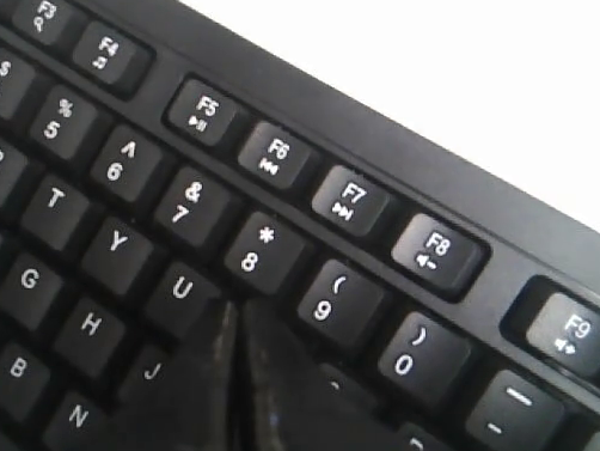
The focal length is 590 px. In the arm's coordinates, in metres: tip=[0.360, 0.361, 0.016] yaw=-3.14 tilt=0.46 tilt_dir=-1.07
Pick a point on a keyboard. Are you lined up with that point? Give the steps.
Keyboard: pixel (84, 165)
Going straight down, the gripper lands at: (246, 364)
Offset right in the image ≈ -0.041 m
Offset up in the image ≈ 0.044 m
Image right, in the arm's axes = (cos(yaw), sin(yaw)) = (cos(-3.14), sin(-3.14)) = (-1.000, -0.002)
Image up, in the arm's axes = (-sin(yaw), cos(yaw)) = (0.002, -1.000)
Move = offset right × image right + offset up × image up = -0.041 × (-1.000, -0.002) + 0.044 × (0.002, -1.000) = (0.041, -0.044) m
New position = tip + move = (0.360, 0.361) + (0.041, -0.044) = (0.401, 0.317) m
Distance to move = √(0.041² + (-0.044)²) = 0.060 m
Lined up (within 0.02 m)? 0.060 ≥ 0.02, so no
